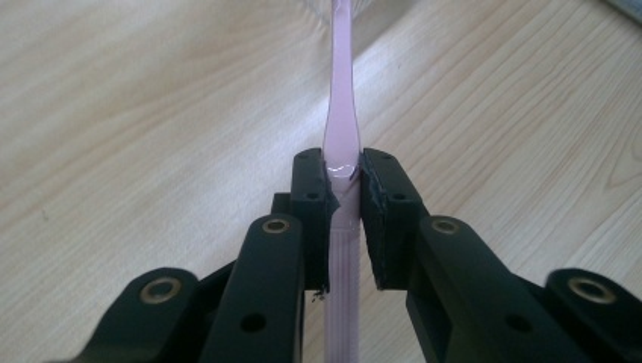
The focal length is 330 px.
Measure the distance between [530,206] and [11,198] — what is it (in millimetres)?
301

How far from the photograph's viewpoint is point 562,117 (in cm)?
21.6

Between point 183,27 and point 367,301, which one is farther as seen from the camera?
point 183,27

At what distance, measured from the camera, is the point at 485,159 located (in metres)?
0.206

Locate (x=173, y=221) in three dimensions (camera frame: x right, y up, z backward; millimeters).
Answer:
(-82, -22, -183)

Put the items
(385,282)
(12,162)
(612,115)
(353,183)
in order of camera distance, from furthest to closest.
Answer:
(612,115) > (12,162) > (353,183) > (385,282)

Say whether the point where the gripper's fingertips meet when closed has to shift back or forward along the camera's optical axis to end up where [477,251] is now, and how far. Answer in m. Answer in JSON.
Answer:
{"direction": "back", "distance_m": 0.043}

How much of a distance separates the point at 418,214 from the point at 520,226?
15.5 centimetres

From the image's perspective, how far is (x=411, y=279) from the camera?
0.273 feet

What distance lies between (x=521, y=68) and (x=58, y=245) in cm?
30.2

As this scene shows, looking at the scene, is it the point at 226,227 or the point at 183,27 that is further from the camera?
the point at 183,27

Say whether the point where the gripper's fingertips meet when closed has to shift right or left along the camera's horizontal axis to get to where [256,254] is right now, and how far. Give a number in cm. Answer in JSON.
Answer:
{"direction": "left", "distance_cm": 2.3}

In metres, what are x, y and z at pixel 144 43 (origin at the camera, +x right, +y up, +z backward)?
(-0.109, 0.086, -0.202)

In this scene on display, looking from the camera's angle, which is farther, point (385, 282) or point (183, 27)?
point (183, 27)

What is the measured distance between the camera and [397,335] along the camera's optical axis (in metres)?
0.182

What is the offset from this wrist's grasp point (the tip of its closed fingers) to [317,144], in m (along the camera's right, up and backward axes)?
(-0.012, 0.024, -0.087)

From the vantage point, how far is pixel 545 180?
20.7 cm

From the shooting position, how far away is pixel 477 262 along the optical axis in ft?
0.213

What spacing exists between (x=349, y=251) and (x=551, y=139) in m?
0.184

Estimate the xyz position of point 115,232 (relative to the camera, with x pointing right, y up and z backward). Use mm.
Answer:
(-113, -28, -179)

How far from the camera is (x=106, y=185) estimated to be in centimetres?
18.4

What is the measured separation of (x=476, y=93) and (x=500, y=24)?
0.185ft

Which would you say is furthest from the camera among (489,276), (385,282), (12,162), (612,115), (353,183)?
(612,115)

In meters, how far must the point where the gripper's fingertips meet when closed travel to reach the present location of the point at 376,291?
0.097

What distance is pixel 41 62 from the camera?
0.194 metres

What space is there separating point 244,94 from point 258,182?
2.18 inches

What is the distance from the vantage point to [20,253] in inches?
6.84
